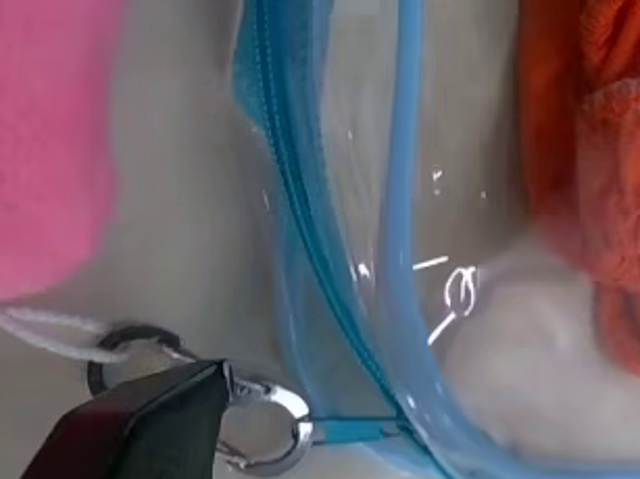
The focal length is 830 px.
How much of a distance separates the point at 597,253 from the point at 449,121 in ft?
0.121

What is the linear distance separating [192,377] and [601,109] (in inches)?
3.21

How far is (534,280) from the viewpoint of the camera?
0.157 m

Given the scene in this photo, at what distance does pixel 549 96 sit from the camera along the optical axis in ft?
0.480

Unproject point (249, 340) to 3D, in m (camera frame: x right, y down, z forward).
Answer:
(-0.011, 0.016, 0.129)

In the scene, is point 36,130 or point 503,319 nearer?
point 36,130

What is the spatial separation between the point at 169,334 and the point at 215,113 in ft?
0.114

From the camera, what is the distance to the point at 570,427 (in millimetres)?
156

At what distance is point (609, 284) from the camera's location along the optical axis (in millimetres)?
145

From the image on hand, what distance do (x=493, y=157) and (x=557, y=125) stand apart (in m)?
0.014

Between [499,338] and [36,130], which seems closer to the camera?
[36,130]

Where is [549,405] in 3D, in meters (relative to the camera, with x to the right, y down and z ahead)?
(0.045, 0.032, 0.155)

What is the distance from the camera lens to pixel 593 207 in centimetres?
13.4

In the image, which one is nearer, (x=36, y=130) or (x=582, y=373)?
(x=36, y=130)

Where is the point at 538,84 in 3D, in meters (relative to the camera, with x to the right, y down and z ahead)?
(0.039, -0.028, 0.147)

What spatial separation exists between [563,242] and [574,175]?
0.054 feet

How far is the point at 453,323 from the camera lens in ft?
0.482

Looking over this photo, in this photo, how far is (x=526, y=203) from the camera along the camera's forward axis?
15.5 cm

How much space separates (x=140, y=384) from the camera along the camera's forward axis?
0.283ft

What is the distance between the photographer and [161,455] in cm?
7.9

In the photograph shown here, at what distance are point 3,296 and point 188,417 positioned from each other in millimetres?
28
